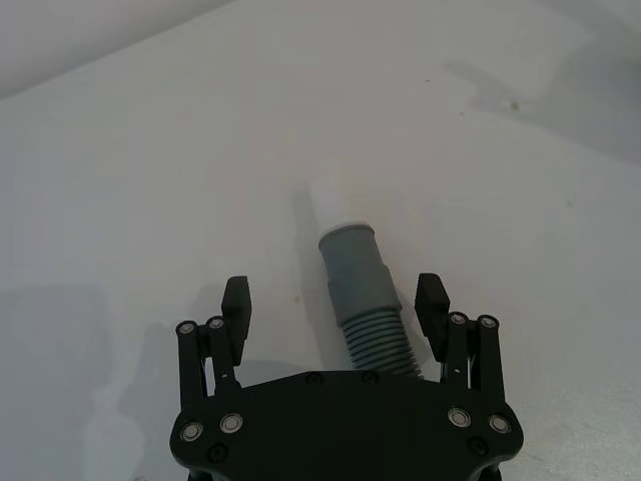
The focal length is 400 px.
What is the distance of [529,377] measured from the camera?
0.571 feet

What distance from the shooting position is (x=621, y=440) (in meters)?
0.165

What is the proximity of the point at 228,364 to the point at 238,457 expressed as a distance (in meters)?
0.042

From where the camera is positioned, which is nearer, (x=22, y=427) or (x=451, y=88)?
(x=22, y=427)

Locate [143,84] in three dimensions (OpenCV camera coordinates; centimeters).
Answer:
(-11.0, -9.8, 24.4)

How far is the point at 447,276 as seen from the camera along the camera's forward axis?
0.194 metres

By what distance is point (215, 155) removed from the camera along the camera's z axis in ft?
0.737

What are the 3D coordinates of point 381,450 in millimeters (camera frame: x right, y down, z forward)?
(15, 49, 93)

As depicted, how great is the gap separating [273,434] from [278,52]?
0.237m

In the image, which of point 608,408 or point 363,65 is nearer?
point 608,408

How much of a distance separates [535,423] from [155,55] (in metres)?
0.294

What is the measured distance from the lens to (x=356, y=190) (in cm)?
21.5

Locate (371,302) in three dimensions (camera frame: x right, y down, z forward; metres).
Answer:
(0.021, 0.024, 0.160)

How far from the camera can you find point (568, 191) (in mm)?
213

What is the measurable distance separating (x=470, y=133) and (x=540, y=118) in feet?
0.149

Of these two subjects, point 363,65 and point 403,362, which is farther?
point 363,65

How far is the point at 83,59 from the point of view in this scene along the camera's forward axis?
25.7cm

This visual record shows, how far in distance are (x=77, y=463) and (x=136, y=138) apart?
165mm

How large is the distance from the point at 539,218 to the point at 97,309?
0.228m

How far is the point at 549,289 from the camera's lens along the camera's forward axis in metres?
0.191

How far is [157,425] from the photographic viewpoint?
173mm
